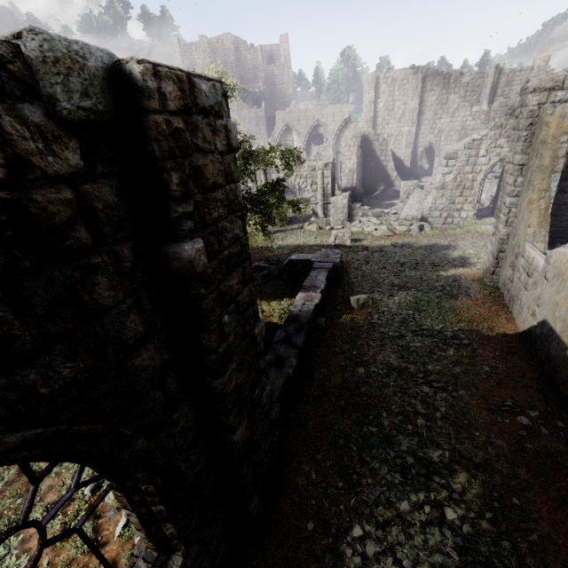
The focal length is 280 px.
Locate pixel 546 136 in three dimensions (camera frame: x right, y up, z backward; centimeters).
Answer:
(811, 457, -878)

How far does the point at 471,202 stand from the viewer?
18891mm

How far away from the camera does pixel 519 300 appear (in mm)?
9539

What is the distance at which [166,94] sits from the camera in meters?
2.25

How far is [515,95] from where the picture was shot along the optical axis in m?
36.8

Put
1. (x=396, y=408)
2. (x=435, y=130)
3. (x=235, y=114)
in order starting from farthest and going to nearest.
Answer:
(x=235, y=114) → (x=435, y=130) → (x=396, y=408)

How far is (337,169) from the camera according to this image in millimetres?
39469

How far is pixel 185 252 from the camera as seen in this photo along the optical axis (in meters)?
2.57

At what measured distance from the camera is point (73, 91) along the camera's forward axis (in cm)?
182

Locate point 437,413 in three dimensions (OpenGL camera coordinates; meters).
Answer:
(3.58, -3.02, -6.63)

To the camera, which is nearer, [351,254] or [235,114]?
[351,254]

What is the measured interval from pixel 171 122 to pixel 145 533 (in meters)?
4.23

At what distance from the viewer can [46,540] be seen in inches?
88.0

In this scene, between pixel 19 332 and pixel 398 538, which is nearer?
pixel 19 332

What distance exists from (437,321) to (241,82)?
193 ft

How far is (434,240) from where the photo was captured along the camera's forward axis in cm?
1770

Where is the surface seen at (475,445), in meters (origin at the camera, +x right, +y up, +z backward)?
(4.01, -3.37, -5.95)

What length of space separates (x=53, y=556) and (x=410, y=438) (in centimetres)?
692

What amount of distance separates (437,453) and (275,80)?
203 feet

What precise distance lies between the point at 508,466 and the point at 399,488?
222cm

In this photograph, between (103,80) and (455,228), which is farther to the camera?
(455,228)

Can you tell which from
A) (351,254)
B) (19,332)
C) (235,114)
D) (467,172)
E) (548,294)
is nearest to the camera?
(19,332)

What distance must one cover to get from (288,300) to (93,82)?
1068cm
